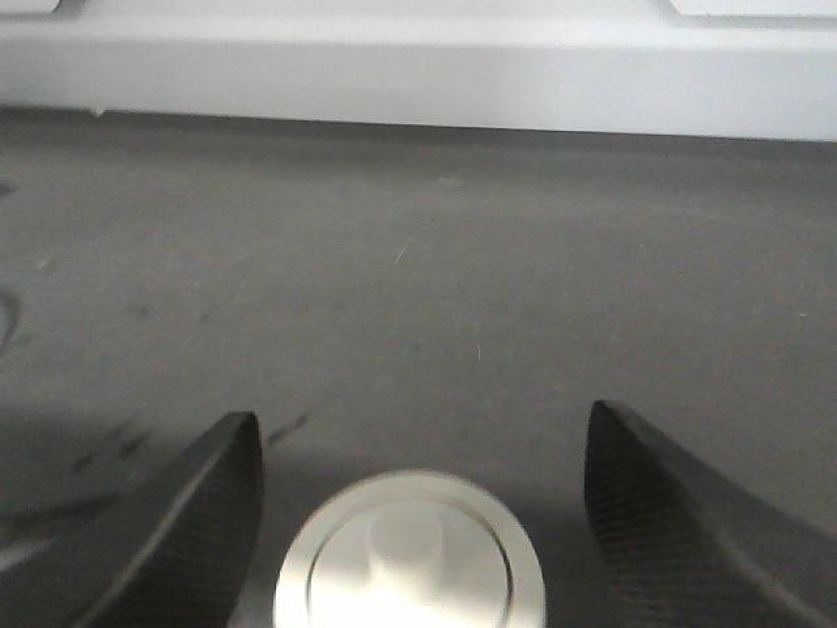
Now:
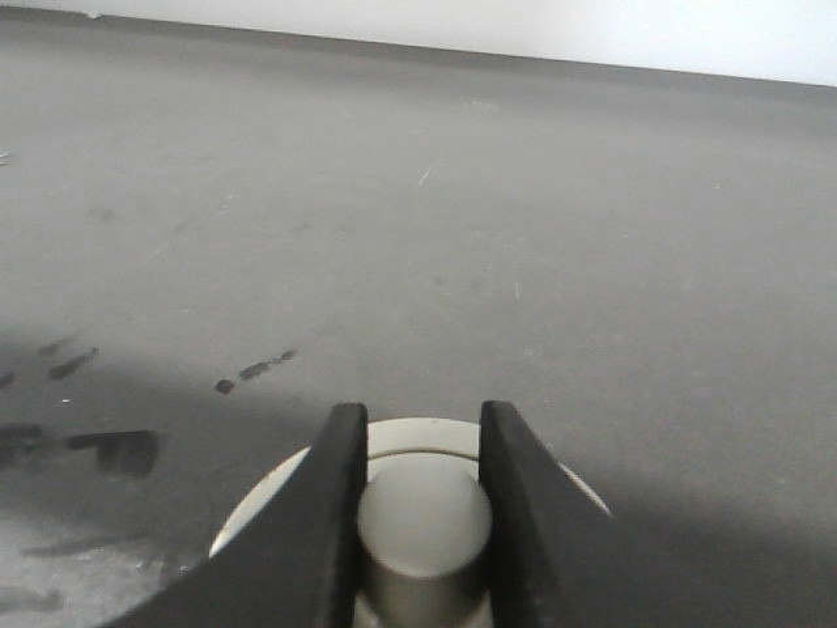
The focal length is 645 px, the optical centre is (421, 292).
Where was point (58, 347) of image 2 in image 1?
[122, 429]
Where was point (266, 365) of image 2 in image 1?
[285, 431]
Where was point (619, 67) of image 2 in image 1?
[567, 130]
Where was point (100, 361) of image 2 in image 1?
[155, 439]
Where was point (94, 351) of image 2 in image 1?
[150, 431]
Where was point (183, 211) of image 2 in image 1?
[205, 302]
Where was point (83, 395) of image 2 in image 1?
[147, 467]
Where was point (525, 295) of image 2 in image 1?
[485, 354]
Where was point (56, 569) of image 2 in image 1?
hidden
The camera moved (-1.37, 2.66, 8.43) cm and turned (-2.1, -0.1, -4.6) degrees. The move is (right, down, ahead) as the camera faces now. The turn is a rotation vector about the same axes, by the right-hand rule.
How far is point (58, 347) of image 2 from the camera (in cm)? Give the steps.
Match in image 1: (122, 429)
Lens distortion: small
Corrected for the turn = (122, 429) rotated by (2.1, 0.1, 4.6) degrees = (116, 380)
Shift in x = 116 - 58 = 58 px
Pixels from centre = 116 - 421 = -305 px
Depth = (focal length * move right - pixels from centre * move ahead) / shift = (645 * (-1.37) - (-305) * 8.43) / 58 = (-883.65 - (-2571.15)) / 58 = 1687.5 / 58 = 29.1 cm
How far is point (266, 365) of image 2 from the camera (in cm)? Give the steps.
Match in image 1: (285, 431)
Lens distortion: small
Corrected for the turn = (285, 431) rotated by (2.1, 0.1, 4.6) degrees = (277, 395)
Shift in y = 395 - 365 = 30 px
Pixels from centre = 395 - 292 = 103 px
Depth = (focal length * move down - pixels from centre * move ahead) / shift = (645 * 2.66 - 103 * 8.43) / 30 = (1715.7 - 868.29) / 30 = 847.41 / 30 = 28.2 cm
